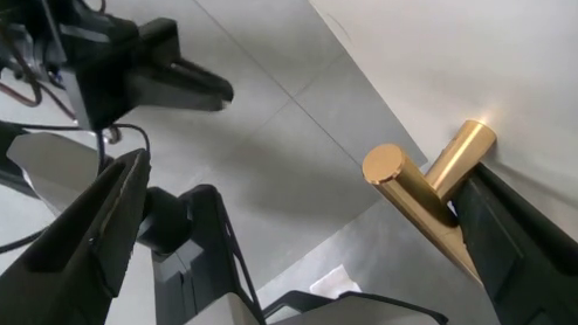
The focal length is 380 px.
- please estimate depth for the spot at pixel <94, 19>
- roughly 28.3 cm
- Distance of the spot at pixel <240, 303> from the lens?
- roughly 43.7 cm
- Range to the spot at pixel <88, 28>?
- roughly 28.3 cm
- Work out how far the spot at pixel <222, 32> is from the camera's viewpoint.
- roughly 57.4 cm
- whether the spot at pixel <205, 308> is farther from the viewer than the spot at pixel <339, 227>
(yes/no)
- no
